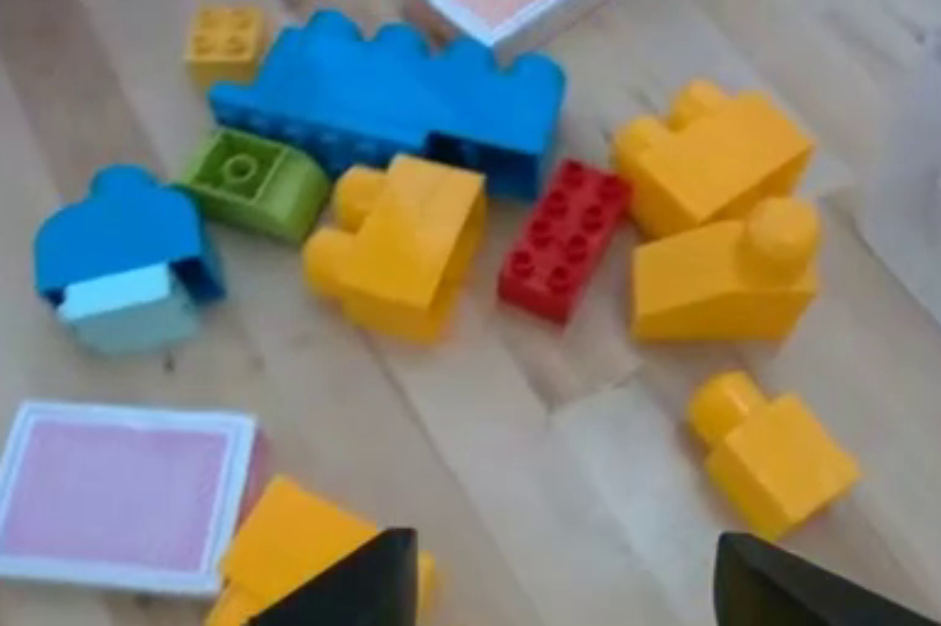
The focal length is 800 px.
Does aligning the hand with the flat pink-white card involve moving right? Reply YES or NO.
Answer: NO
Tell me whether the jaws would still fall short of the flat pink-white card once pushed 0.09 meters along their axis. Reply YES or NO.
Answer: YES
